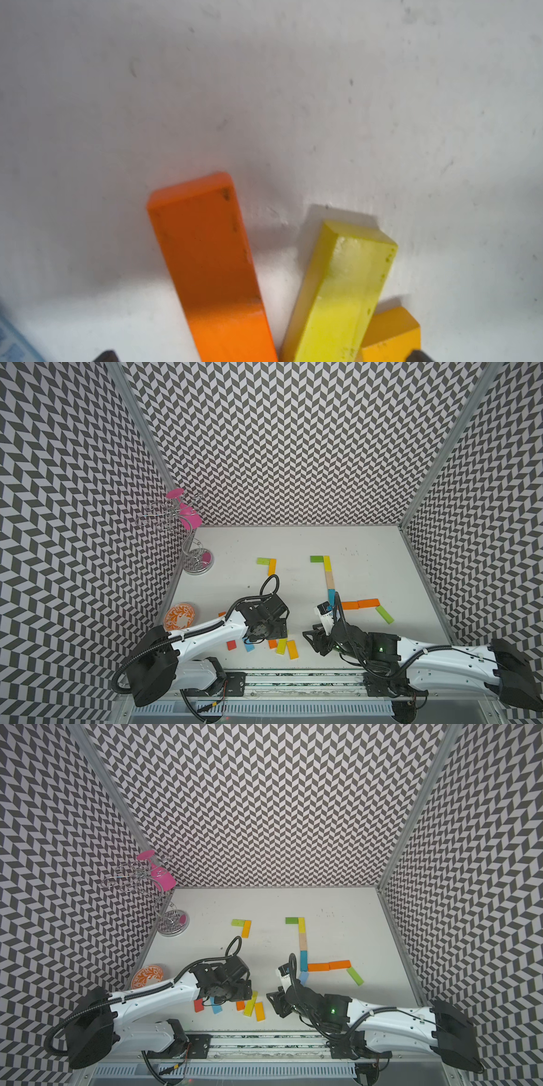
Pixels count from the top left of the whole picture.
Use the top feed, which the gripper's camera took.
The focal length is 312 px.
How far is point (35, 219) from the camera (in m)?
0.108
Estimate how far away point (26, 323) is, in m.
0.119
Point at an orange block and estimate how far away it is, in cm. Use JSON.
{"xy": [209, 279], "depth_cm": 11.0}
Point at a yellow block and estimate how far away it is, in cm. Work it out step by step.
Location: (335, 319)
Endpoints: (292, 313), (362, 339)
Size in pixels = √((362 − 292)² + (339 − 313)²) = 75 px
Real size ≈ 3.2 cm
Distance from the camera = focal length × real size / size in pixels = 312 × 3.2 / 75 = 13.3 cm
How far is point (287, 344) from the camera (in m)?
0.141
